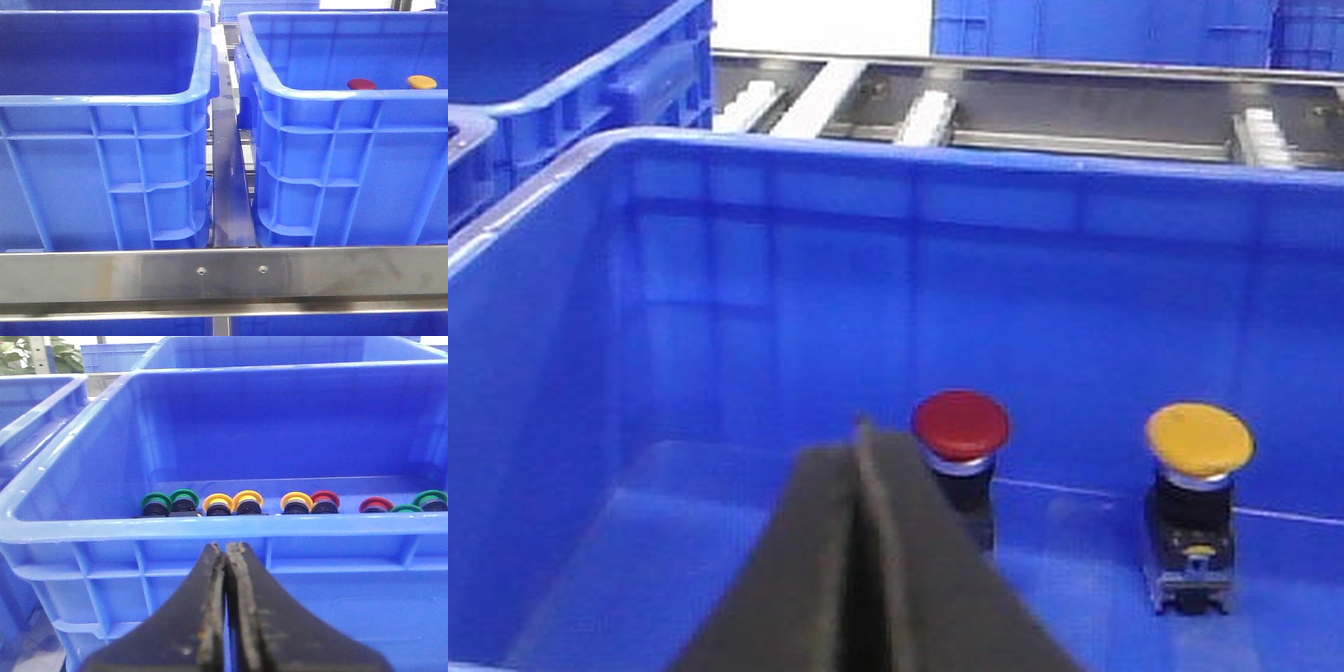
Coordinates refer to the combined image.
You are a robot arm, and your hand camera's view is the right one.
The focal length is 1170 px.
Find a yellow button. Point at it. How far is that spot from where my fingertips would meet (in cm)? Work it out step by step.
Where the fingertips would meet: pixel (864, 528), depth ~ 11.7 cm
Yellow button: pixel (1196, 441), depth ~ 44.3 cm
Forward = object depth - fingertip depth = 44.3 - 11.7 = 32.6 cm
Right of the fingertips ~ 13.4 cm
Down from the fingertips ~ 5.7 cm
Distance = sqrt(forward**2 + right**2 + down**2) = sqrt(32.6**2 + 13.4**2 + 5.7**2) = 35.7 cm
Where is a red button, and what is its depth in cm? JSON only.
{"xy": [960, 428], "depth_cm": 45.5}
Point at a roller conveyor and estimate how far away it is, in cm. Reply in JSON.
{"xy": [1103, 115], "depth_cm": 120.2}
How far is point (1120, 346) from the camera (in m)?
0.502
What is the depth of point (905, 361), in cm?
52.7
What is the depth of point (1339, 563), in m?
0.491
